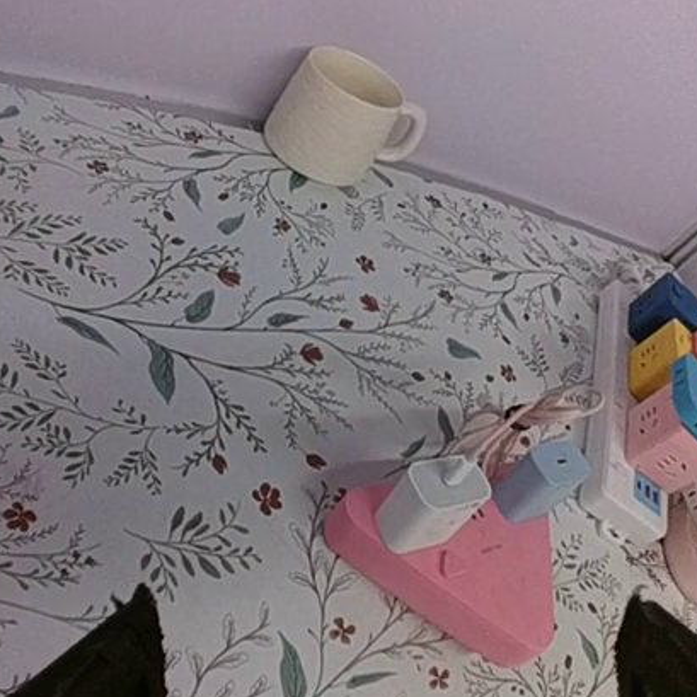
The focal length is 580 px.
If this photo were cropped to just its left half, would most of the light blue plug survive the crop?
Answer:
no
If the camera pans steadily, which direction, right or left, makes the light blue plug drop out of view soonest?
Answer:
left
